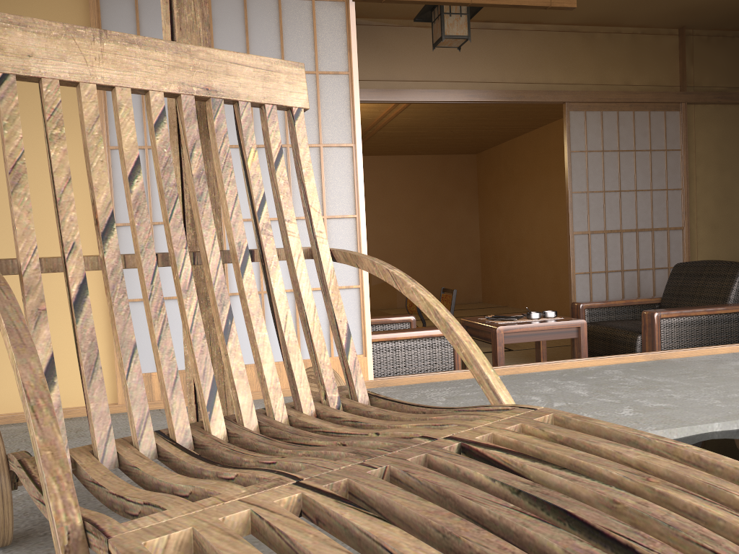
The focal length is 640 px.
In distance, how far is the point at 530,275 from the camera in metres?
9.13

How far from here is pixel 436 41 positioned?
363cm

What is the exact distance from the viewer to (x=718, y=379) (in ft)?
8.06

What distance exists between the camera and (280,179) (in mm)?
1269

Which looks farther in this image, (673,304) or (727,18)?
(727,18)

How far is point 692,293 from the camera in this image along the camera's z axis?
406 cm

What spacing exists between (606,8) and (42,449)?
4.65 meters

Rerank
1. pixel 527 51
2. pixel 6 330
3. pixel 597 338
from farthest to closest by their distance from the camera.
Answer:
pixel 527 51 > pixel 597 338 > pixel 6 330

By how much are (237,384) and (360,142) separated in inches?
66.3

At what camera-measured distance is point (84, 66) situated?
3.51 ft

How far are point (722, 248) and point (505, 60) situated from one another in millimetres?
2265

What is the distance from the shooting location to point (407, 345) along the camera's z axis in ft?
10.4

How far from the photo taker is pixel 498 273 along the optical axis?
1018 centimetres

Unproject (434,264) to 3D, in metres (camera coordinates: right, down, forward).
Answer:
(1.08, -0.42, 10.66)

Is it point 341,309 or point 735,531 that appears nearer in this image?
point 735,531

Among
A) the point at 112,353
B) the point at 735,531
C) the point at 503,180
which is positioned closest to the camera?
the point at 735,531

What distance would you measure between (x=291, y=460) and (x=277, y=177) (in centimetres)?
65

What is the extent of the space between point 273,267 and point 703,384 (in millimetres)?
1894

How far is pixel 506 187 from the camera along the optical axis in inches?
381

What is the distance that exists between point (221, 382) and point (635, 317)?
141 inches

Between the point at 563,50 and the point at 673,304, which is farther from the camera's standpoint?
the point at 563,50

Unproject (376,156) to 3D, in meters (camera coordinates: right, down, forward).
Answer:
(0.11, -2.15, 10.36)

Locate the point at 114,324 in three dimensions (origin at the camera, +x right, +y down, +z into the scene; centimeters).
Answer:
(-40, 5, 101)
